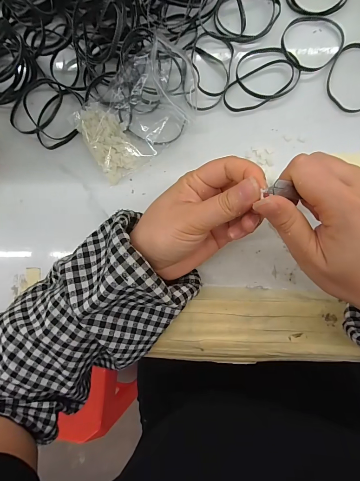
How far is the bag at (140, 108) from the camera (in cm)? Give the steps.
Edges: (91, 155), (190, 63)
Physical size ≈ 13.9 cm
Size in the image = √((190 - 91)² + (155 - 63)²) = 135 px
Focal length ≈ 270 px
Distance = focal length · physical size / size in the image = 270 · 13.9 / 135 = 27.8 cm
